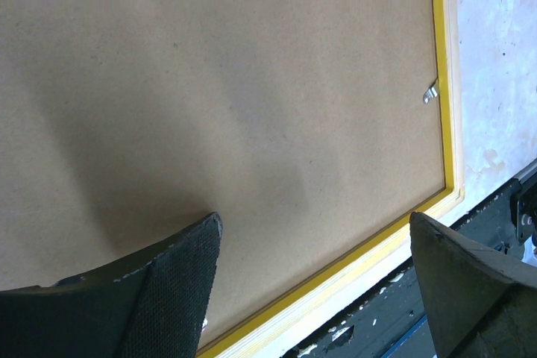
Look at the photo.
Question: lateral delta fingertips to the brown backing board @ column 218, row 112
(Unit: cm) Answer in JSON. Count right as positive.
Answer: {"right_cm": -4.6}

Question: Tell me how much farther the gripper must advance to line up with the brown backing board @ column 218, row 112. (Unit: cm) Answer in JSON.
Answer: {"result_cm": 3.9}

